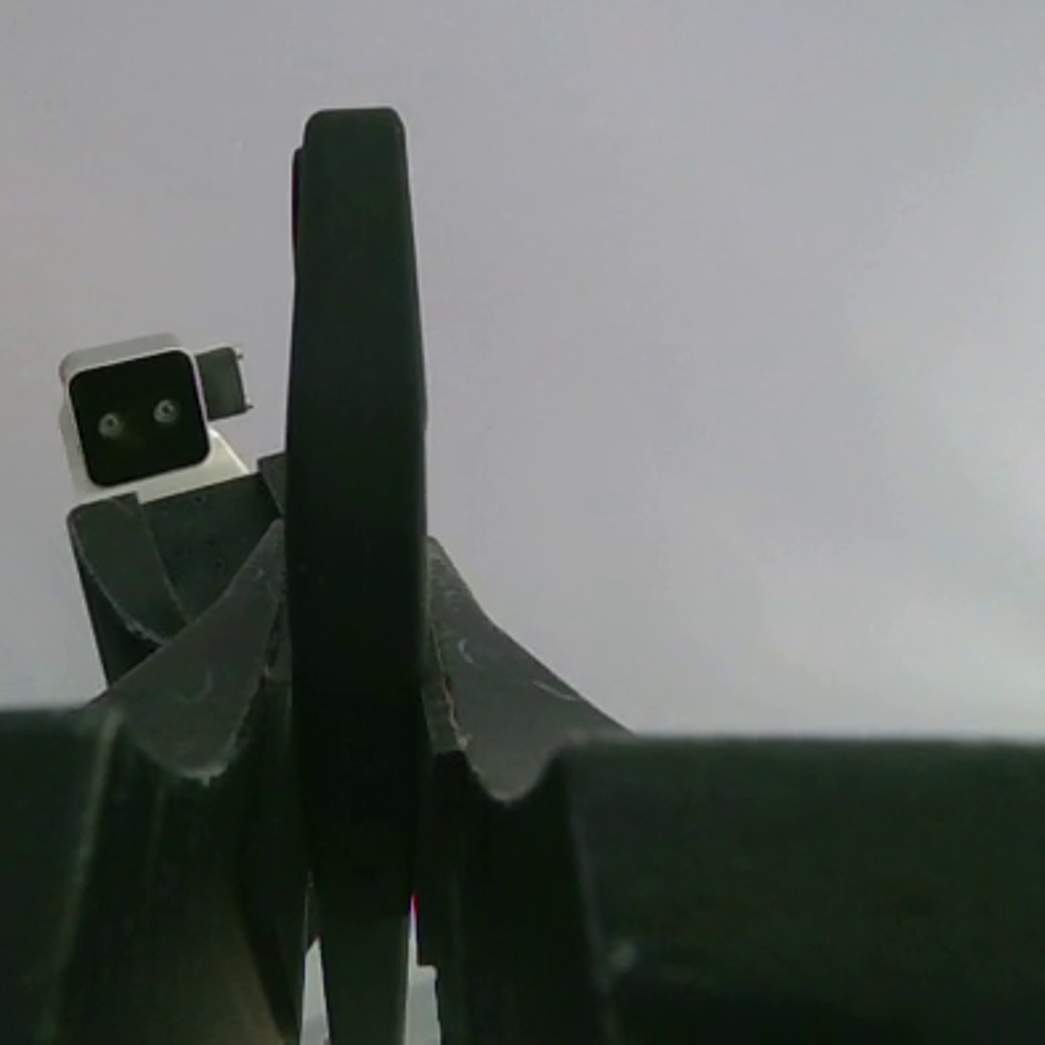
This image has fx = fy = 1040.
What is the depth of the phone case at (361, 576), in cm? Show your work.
True size ≈ 1.2 cm
Endpoints: (288, 577), (426, 576)
Size in pixels = √((426 - 288)² + (577 - 576)²) = 138 px
Depth = focal length · true size / size in pixels = 1040 · 1.2 / 138 = 9.0 cm
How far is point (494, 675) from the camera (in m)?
0.09
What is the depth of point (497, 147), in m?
0.77
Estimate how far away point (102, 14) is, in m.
0.77
